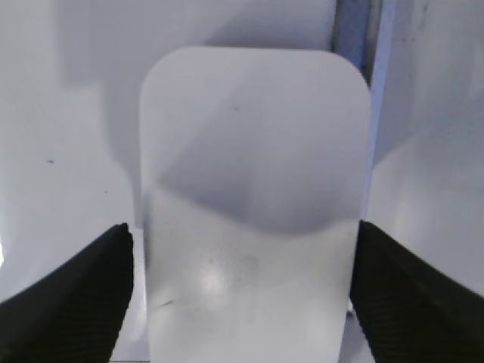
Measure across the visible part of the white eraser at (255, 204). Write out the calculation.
Actual size ~ 6.1 cm
Edge pixels: (144, 204), (362, 204)
Size in pixels = 362 - 144 = 218 px
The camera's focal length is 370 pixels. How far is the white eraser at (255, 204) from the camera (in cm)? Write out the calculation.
Depth = focal length * actual size / size in pixels = 370 * 6.1 / 218 = 10.4 cm
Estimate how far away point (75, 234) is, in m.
0.141
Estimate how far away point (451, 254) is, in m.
0.161
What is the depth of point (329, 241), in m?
0.108
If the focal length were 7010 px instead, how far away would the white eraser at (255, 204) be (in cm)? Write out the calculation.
Depth = focal length * actual size / size in pixels = 7010 * 6.1 / 218 = 196.2 cm
